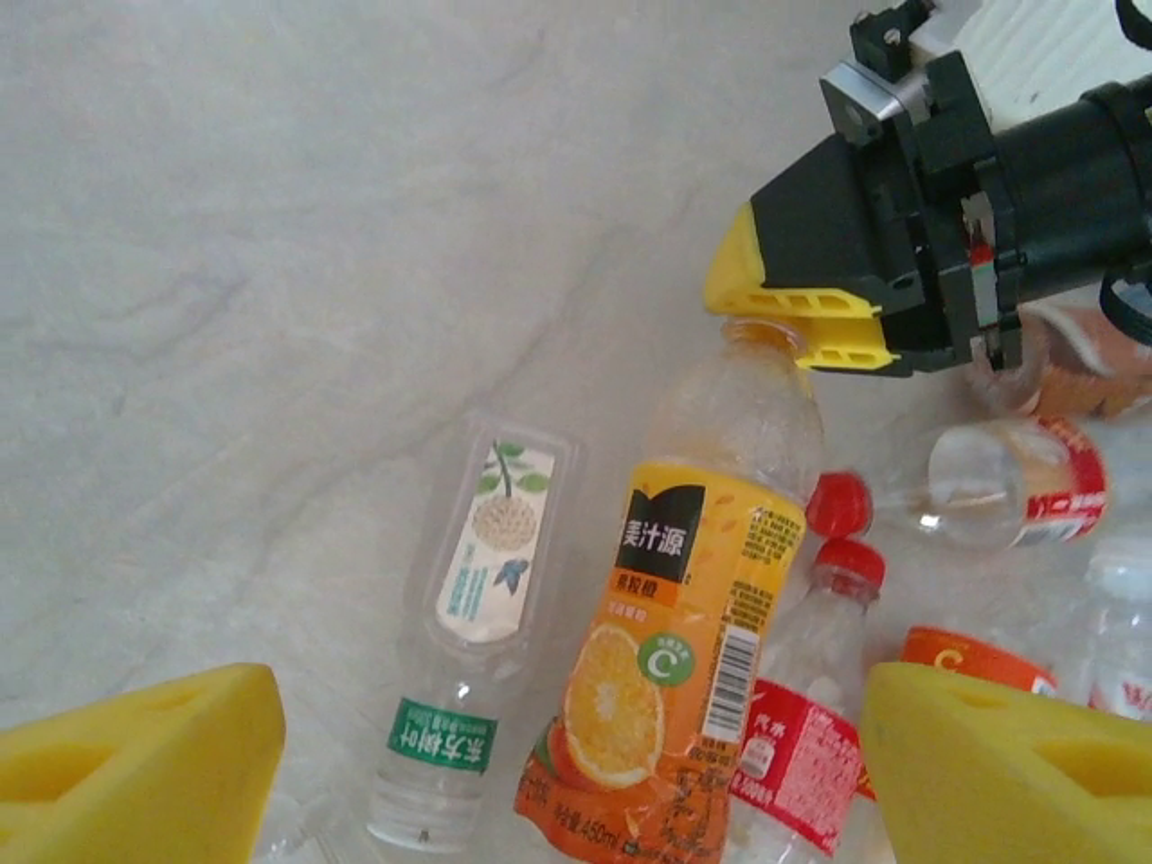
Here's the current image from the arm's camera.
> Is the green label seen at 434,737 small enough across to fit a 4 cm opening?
Yep
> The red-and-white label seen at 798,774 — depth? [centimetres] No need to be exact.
26 cm
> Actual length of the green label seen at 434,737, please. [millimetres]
36 mm
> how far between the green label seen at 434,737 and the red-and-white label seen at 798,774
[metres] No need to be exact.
0.13 m
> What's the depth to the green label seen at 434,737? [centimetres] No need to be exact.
25 cm
